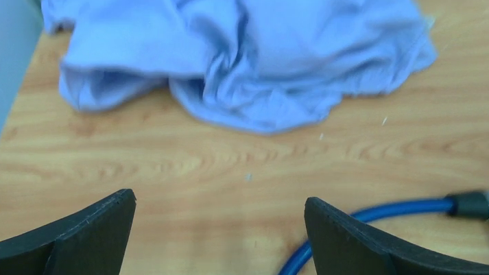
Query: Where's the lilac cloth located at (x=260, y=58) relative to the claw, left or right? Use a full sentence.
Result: For alignment with the lilac cloth located at (x=260, y=58), the direction of travel is right.
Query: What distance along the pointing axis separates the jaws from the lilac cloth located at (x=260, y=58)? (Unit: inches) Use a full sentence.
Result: Looking down the gripper's axis, the fingertips are behind the lilac cloth located at (x=260, y=58) by 6.6 in.
